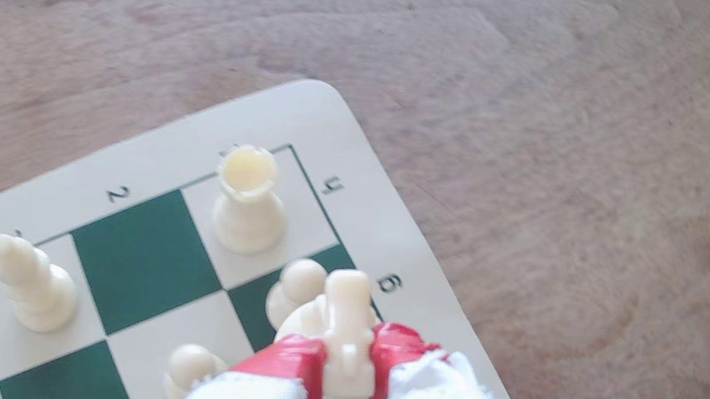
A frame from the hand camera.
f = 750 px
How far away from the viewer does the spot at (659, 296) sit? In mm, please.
approximately 229 mm
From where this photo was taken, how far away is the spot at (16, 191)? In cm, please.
approximately 22.3 cm
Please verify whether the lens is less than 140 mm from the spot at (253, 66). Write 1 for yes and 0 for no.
0
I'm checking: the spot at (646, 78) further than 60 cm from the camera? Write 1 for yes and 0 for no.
0
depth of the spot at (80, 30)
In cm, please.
approximately 25.6 cm
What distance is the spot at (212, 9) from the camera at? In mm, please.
approximately 265 mm
